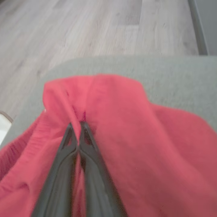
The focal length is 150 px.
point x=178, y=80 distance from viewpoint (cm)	22.2
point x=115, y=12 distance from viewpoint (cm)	115.3
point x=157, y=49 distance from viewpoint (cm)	88.8
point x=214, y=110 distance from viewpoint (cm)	18.8
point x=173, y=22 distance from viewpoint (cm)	102.6
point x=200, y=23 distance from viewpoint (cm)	74.2
